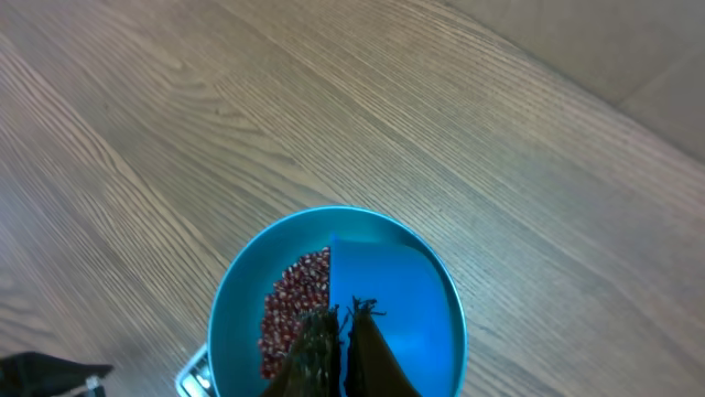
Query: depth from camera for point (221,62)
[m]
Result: 0.414 m
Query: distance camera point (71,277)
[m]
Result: 0.359 m
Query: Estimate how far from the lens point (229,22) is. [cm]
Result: 42.8 cm
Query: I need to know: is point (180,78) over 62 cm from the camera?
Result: no
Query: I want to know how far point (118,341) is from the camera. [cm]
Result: 33.9 cm
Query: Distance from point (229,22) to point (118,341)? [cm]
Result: 36.8 cm
